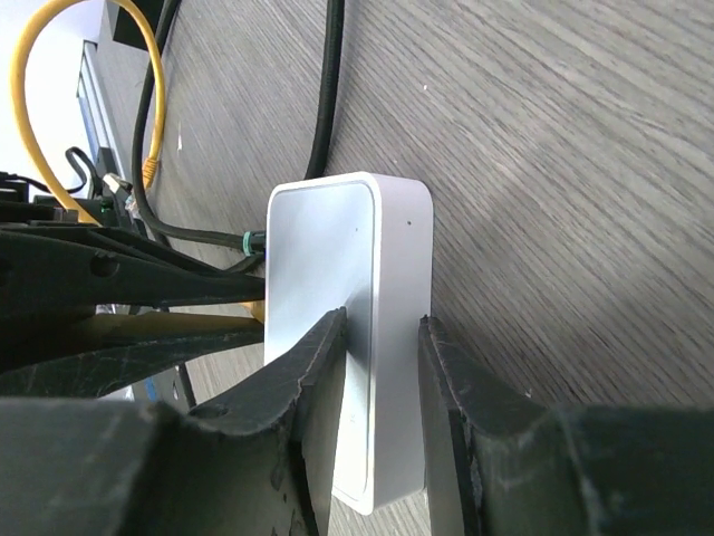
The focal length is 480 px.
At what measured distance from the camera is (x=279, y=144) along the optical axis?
0.759 ft

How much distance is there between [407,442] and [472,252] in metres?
0.064

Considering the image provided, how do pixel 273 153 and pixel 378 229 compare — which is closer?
pixel 378 229

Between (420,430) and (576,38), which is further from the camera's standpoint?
(420,430)

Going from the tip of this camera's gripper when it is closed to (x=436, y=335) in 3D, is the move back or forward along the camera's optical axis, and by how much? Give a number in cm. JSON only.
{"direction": "back", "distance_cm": 2.9}

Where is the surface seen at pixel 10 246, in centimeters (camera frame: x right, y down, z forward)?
(-9.3, -0.6, 13.5)

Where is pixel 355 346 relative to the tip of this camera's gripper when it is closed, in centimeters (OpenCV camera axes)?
(-0.8, 0.7, 0.2)

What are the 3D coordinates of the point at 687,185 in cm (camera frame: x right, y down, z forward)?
(6.8, -1.7, 9.4)

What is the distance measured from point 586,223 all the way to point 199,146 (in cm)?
26.4

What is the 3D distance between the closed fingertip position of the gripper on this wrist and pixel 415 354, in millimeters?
15

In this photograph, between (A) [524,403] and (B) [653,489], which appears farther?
(A) [524,403]

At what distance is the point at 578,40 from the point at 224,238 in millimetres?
201

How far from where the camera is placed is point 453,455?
6.5 centimetres

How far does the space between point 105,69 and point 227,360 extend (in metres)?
0.419

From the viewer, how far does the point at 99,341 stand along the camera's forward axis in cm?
16.9

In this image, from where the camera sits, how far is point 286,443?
0.065 m

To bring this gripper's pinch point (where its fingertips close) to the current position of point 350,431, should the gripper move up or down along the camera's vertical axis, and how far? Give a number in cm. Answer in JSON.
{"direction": "down", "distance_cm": 3.4}

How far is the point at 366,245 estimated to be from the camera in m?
0.148

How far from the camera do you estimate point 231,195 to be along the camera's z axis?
0.902ft

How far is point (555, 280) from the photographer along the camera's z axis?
0.118 m

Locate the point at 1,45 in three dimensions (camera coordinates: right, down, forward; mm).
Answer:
(-411, -258, 585)

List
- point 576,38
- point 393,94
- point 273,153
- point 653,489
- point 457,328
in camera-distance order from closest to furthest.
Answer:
point 653,489
point 576,38
point 457,328
point 393,94
point 273,153

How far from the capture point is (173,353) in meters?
0.187

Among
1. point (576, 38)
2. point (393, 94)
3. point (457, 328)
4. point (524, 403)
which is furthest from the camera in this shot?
point (393, 94)

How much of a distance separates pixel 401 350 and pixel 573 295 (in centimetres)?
5.5

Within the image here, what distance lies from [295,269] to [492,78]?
0.094 metres

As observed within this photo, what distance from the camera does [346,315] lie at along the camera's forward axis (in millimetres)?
149
